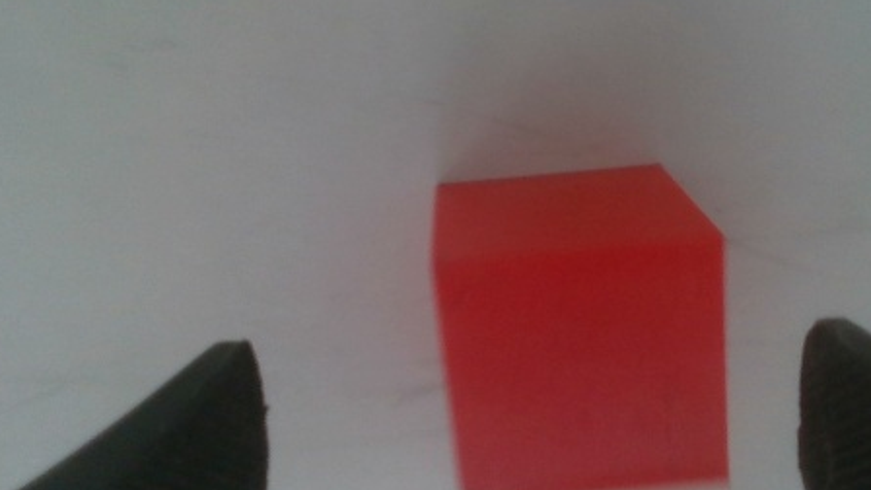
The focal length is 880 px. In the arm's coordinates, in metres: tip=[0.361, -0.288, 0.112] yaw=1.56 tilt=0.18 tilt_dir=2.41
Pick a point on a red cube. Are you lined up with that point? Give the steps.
Red cube: at (578, 253)
Where the gripper would land: (521, 326)
Error right in the image ≈ 0.010 m
Error up in the image ≈ 0.011 m
Image right, in the arm's axes = (cos(yaw), sin(yaw)) = (cos(1.56), sin(1.56)) = (0.011, 1.000)
Image up, in the arm's axes = (-sin(yaw), cos(yaw)) = (-1.000, 0.011)
Move = error right × image right + error up × image up = 0.010 × (0.011, 1.000) + 0.011 × (-1.000, 0.011) = (-0.011, 0.010) m
Target = tip + move = (0.361, -0.288) + (-0.011, 0.010) = (0.350, -0.278) m
Length of the move = √((-0.011)² + 0.010²) = 0.015 m
Lined up (within 0.02 m)? 0.015 < 0.02, so yes
